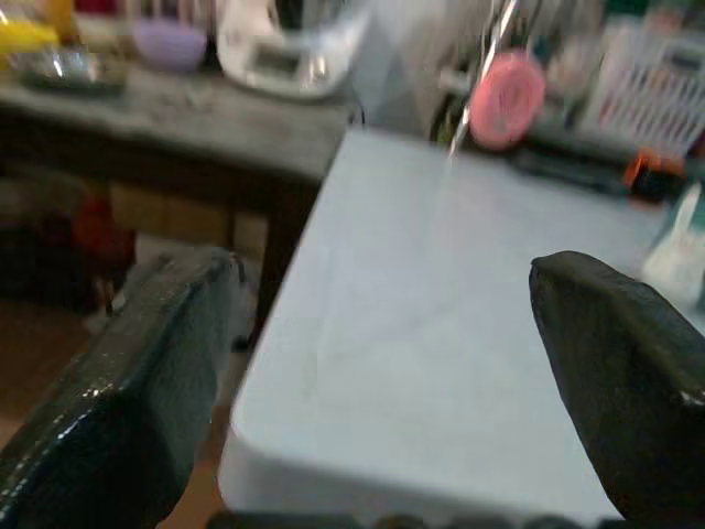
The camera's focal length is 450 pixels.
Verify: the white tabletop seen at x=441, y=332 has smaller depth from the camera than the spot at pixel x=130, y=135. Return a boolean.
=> True
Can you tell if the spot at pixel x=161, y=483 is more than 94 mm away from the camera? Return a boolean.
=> False
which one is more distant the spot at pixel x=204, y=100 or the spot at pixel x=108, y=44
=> The spot at pixel x=108, y=44.
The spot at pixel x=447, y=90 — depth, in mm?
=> 964 mm.
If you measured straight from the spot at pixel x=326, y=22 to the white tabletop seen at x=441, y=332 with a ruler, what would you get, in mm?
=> 849 mm.
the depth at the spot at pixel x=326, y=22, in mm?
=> 926 mm.
